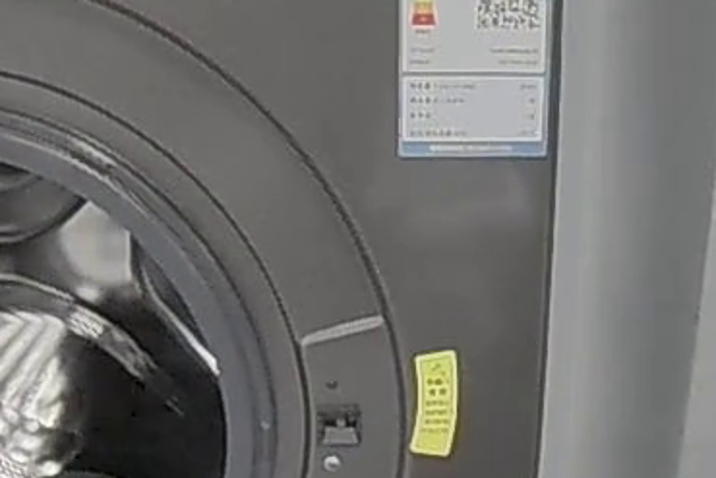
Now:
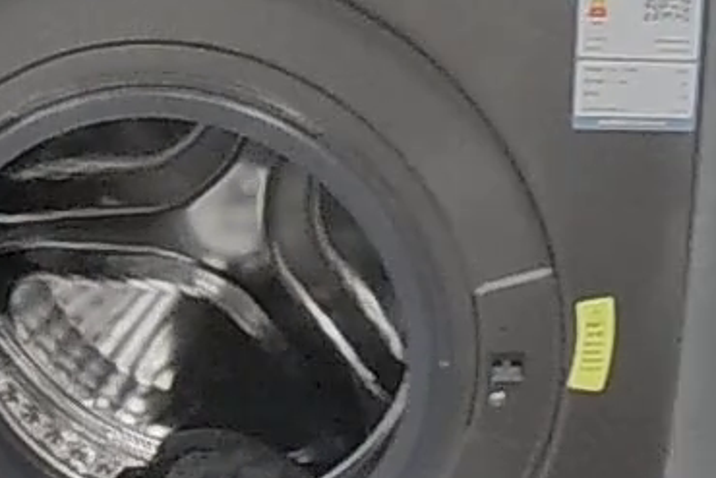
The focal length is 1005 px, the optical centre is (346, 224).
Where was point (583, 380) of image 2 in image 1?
[426, 442]
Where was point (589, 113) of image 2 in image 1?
[418, 138]
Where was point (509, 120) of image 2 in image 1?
[327, 149]
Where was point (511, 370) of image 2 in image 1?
[345, 430]
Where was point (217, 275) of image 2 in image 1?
[90, 308]
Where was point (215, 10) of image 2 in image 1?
out of view
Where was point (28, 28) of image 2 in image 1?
out of view
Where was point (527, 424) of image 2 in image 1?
out of view
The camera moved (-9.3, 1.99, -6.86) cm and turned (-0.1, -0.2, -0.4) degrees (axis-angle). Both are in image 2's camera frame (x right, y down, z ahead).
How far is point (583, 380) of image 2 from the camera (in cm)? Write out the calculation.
Same point in image 1: (426, 442)
Lens distortion: small
Corrected for the turn = (426, 442) rotated by (0.1, 0.2, 0.4) degrees = (428, 441)
Parallax in x = 428 − 583 = -155 px
Pixels from centre = 428 − 346 = 82 px
Depth = (focal length × move right − pixels from centre × move ahead) / parallax = (1005 × (-9.3) − 82 × (-6.86)) / (-155) = (-9346.5 − (-562.52)) / (-155) = -8783.98 / (-155) = 56.7 cm
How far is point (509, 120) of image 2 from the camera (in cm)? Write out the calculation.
Same point in image 1: (327, 149)
Lens distortion: small
Corrected for the turn = (327, 149) rotated by (0.1, 0.2, 0.4) degrees = (331, 147)
Parallax in x = 331 − 509 = -178 px
Pixels from centre = 331 − 346 = -15 px
Depth = (focal length × move right − pixels from centre × move ahead) / parallax = (1005 × (-9.3) − (-15) × (-6.86)) / (-178) = (-9346.5 − 102.9) / (-178) = -9449.4 / (-178) = 53.1 cm
